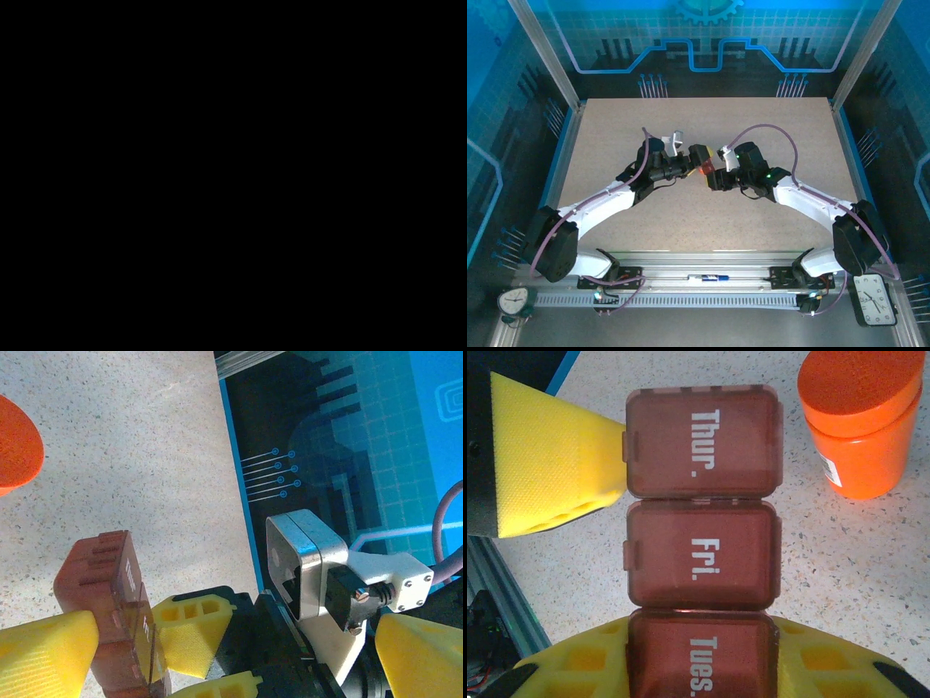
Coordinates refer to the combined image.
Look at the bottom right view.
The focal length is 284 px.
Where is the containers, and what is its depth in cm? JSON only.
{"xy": [702, 528], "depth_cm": 7.1}
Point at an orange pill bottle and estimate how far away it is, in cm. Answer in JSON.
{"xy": [861, 430], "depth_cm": 13.0}
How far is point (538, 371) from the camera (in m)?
0.553
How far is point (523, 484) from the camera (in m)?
0.092
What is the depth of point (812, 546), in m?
0.219
